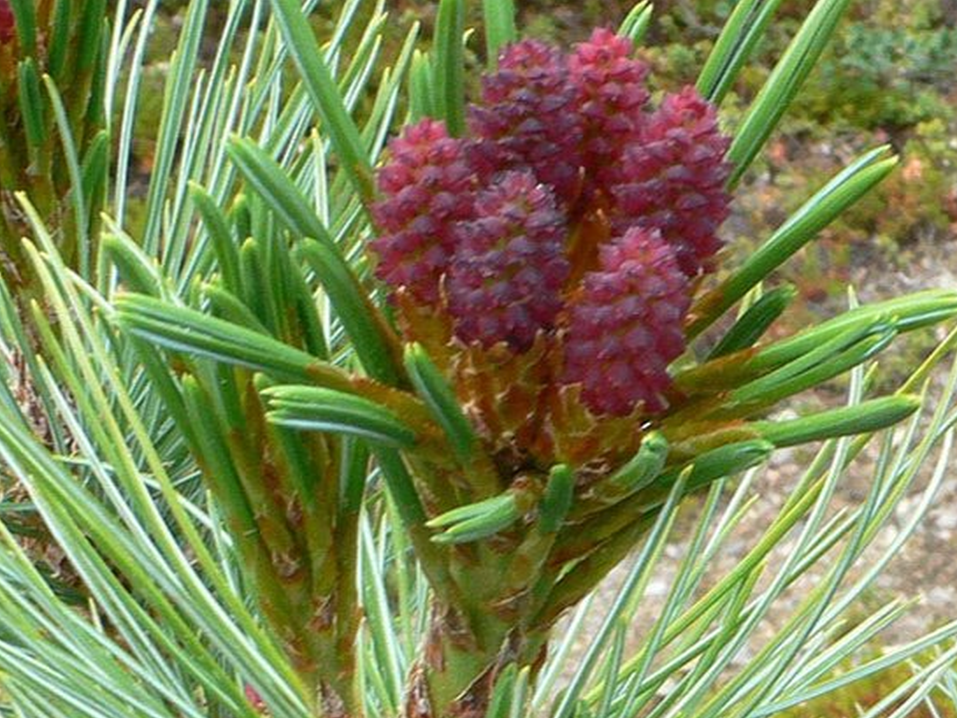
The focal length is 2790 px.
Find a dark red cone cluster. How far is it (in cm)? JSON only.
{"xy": [561, 220], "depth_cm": 32.6}
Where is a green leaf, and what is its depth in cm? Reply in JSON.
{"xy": [320, 86], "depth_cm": 33.7}
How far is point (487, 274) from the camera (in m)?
0.321
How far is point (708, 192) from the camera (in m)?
0.325
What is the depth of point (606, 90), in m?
0.328
